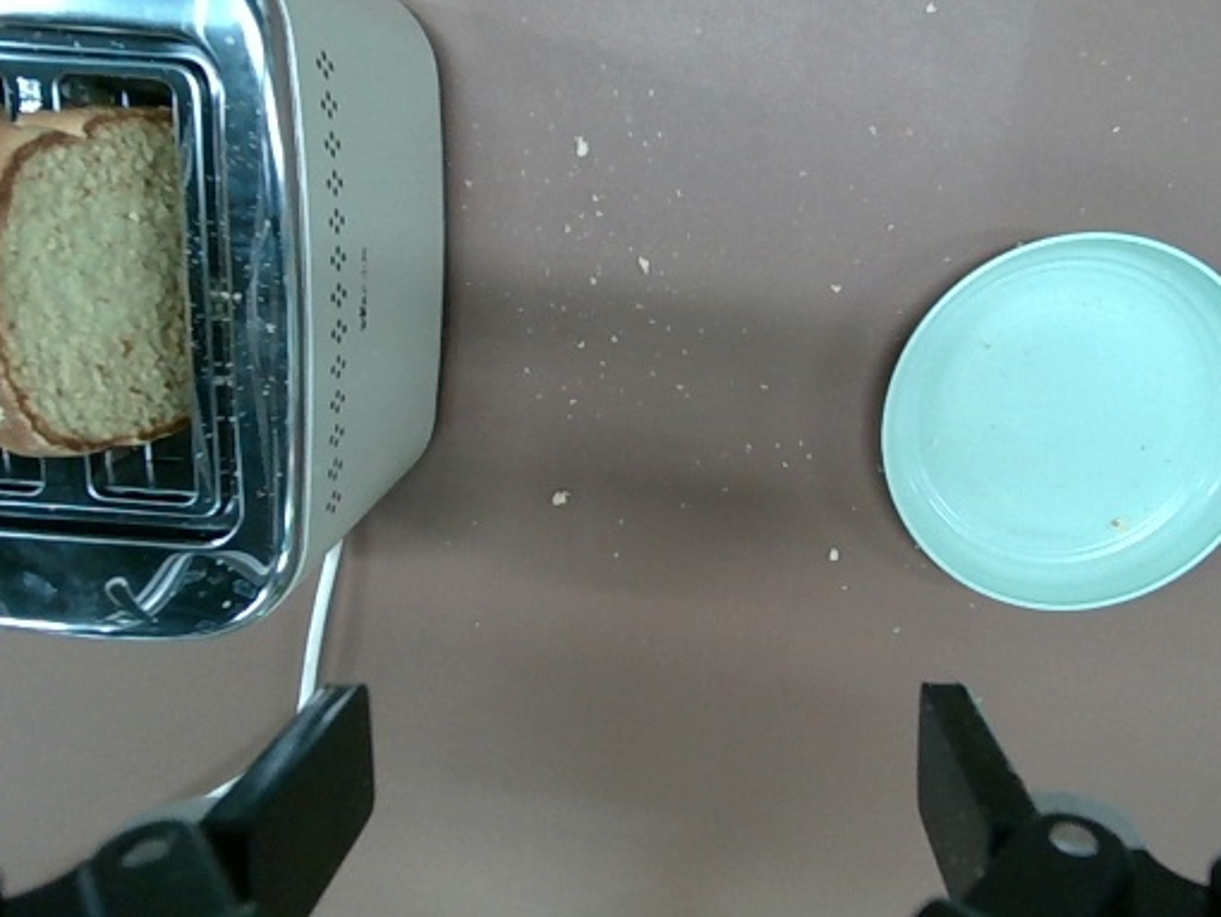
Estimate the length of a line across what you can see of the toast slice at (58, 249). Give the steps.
Physical size ≈ 10.0 cm
Edges: (52, 112), (69, 454)
Size in pixels = √((69 − 52)² + (454 − 112)²) = 342 px
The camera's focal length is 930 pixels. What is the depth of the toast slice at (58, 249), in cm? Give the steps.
Distance = focal length × physical size ÷ size in pixels = 930 × 10.0 ÷ 342 = 27.2 cm
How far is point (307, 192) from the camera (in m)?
0.298
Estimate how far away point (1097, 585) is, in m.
0.493
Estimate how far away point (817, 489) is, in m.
0.497
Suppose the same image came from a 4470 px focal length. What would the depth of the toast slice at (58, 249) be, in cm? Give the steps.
Distance = focal length × physical size ÷ size in pixels = 4470 × 10.0 ÷ 342 = 130.7 cm
